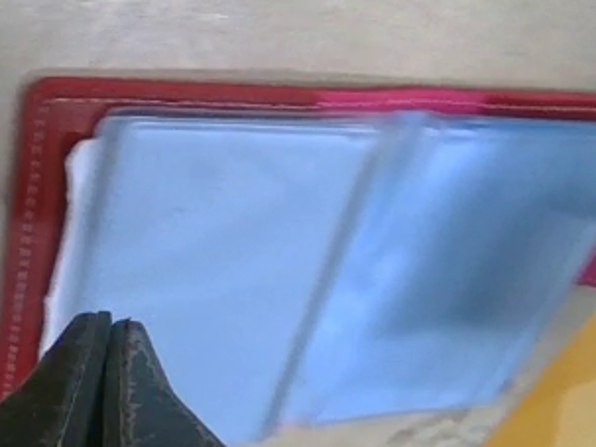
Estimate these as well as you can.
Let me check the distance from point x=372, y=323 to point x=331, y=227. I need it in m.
0.039 m
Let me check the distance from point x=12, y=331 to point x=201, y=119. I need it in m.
0.062 m
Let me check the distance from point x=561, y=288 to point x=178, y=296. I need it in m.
0.113 m
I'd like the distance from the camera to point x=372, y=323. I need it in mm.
217 mm
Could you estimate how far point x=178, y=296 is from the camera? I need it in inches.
7.2 in
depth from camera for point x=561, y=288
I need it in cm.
24.2 cm
